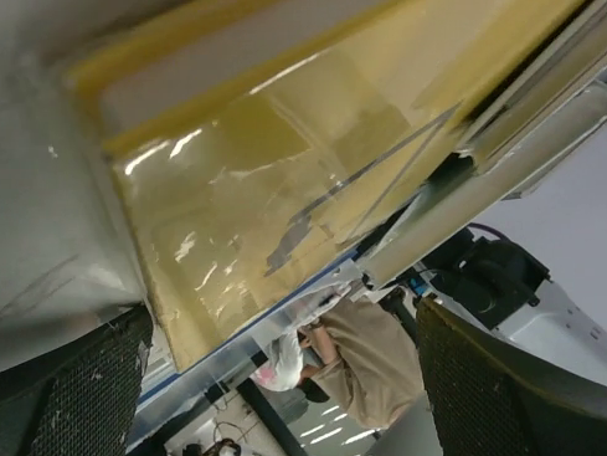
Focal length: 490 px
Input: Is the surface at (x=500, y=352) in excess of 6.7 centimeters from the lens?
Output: Yes.
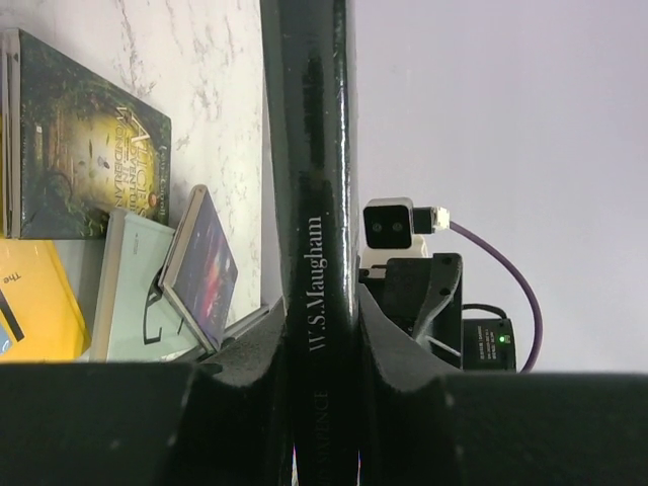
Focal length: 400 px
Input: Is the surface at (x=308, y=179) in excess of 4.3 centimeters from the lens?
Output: Yes.
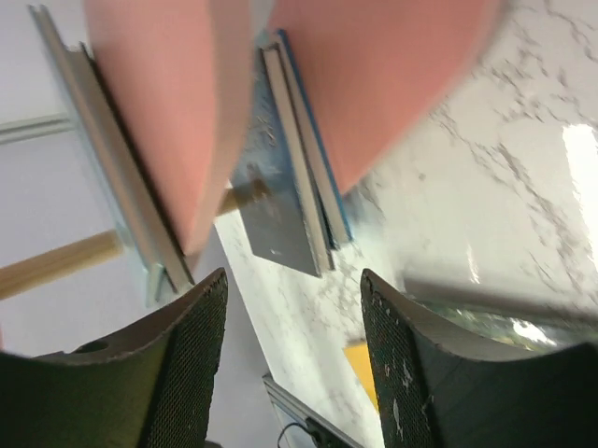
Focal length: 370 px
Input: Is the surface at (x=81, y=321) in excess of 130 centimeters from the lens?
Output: No.
